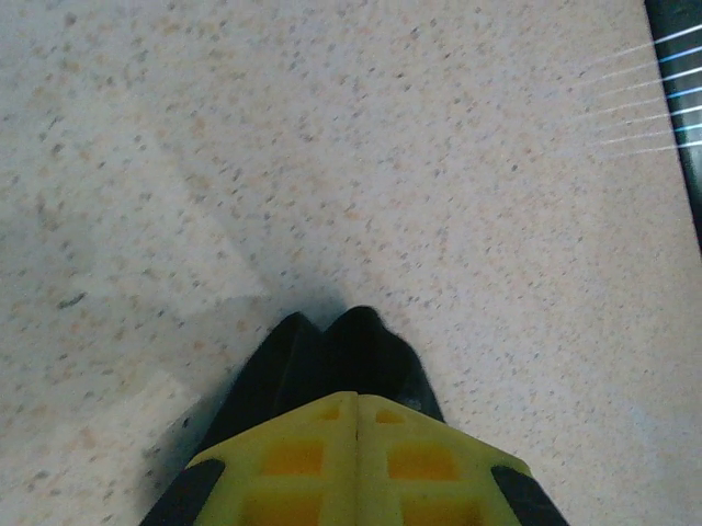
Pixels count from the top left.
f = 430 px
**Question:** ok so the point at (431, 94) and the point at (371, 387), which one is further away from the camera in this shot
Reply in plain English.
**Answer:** The point at (431, 94) is further away.

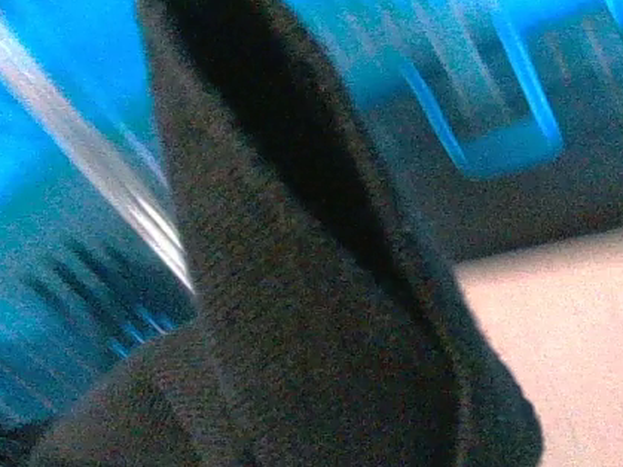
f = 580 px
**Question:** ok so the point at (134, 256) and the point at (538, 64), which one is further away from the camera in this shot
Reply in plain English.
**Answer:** The point at (134, 256) is further away.

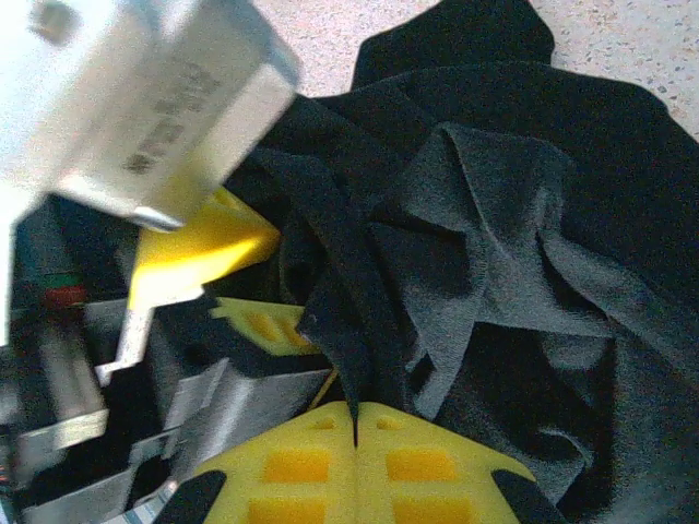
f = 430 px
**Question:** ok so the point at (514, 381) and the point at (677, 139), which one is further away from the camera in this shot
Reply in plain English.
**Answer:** The point at (677, 139) is further away.

